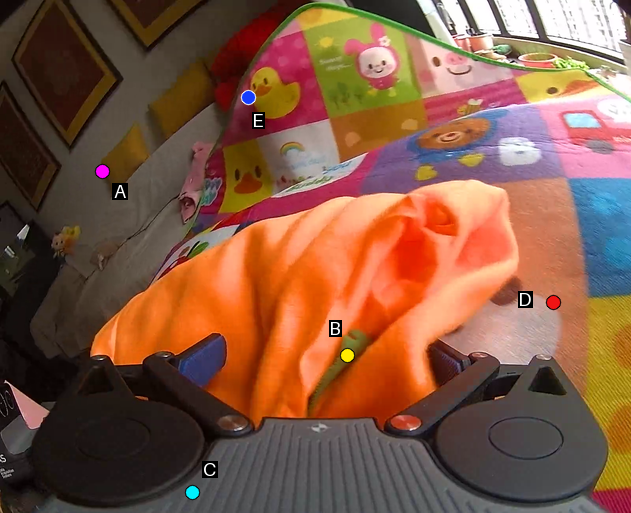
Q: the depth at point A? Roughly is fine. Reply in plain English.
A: The depth is 150 centimeters.
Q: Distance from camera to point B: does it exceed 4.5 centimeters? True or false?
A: true
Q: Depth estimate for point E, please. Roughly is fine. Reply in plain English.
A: Approximately 57 centimeters.
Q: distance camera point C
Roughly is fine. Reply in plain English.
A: Close to 3 centimeters.
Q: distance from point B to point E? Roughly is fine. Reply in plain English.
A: Straight line: 64 centimeters.
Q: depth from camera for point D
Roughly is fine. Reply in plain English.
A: I'd say 12 centimeters.
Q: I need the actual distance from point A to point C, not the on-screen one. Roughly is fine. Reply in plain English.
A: They're about 216 centimeters apart.
